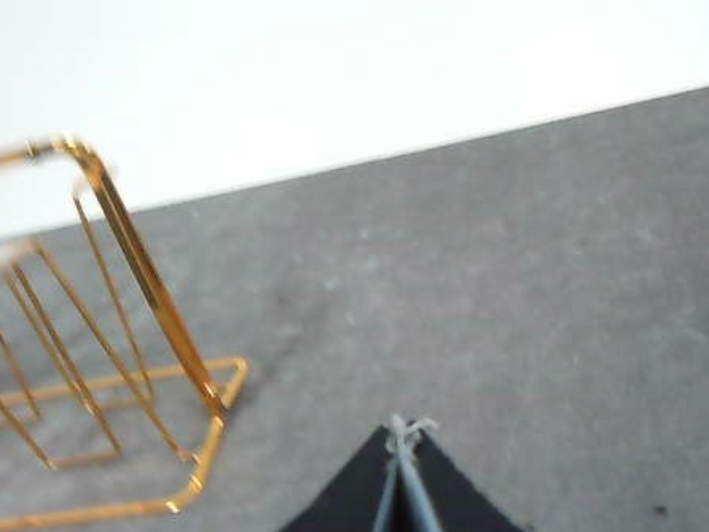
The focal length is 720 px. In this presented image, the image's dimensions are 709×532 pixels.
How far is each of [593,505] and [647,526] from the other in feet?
0.08

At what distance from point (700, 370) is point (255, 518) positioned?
227 millimetres

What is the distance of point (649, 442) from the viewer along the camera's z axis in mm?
310

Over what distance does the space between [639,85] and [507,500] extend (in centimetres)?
53.9

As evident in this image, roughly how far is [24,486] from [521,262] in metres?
0.33

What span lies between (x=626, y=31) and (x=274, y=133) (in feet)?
1.20

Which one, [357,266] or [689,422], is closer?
[689,422]

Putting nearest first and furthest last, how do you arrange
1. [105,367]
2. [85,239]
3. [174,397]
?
1. [174,397]
2. [105,367]
3. [85,239]

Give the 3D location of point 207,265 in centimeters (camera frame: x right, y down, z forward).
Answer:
(-12.6, 0.0, 63.3)

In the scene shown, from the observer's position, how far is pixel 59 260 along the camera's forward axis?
0.75 m

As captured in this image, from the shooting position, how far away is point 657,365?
0.35 metres

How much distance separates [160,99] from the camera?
2.512ft

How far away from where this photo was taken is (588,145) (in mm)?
640

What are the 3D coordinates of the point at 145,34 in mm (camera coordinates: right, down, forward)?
(-203, -226, 736)

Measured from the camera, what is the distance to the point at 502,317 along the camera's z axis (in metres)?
0.43

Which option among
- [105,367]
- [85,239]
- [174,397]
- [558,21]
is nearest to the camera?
[174,397]

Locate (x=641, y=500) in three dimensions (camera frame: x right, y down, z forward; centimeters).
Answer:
(11.7, 9.6, 28.3)

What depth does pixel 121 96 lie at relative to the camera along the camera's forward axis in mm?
768

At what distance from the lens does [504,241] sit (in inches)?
20.53

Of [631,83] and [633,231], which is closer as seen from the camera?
[633,231]

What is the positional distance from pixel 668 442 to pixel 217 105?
587 mm

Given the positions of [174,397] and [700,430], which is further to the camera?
[174,397]

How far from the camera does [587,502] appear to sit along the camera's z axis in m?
0.29
